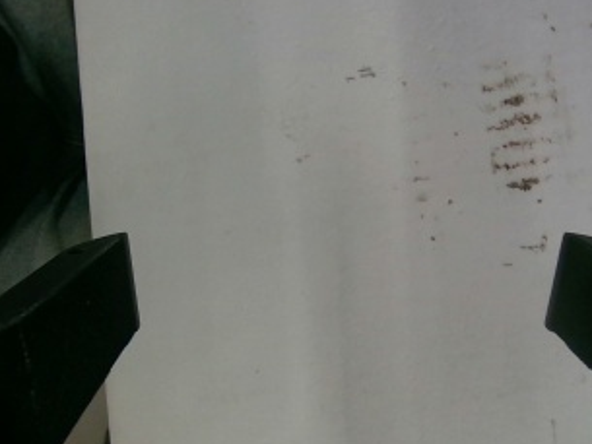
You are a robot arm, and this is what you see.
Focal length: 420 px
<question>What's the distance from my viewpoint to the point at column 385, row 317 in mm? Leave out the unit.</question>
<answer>223</answer>
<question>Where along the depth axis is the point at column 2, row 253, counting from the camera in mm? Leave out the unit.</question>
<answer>317</answer>
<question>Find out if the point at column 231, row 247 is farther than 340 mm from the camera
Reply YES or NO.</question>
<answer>NO.</answer>
